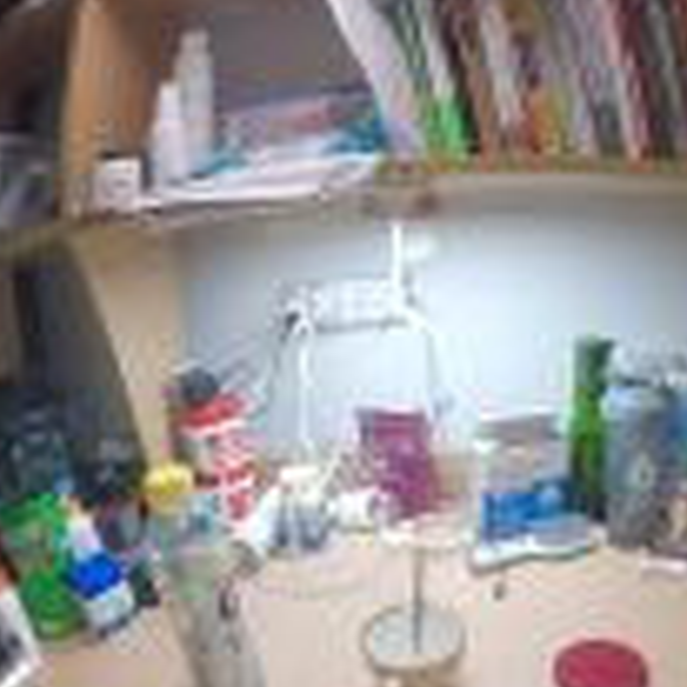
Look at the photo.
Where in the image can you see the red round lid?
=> (603, 676)
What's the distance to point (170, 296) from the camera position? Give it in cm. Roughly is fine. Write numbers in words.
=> Eighty-eight centimetres.
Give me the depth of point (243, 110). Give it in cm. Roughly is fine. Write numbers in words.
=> Eighty centimetres.
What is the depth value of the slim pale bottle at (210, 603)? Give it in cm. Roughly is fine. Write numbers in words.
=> Forty-four centimetres.
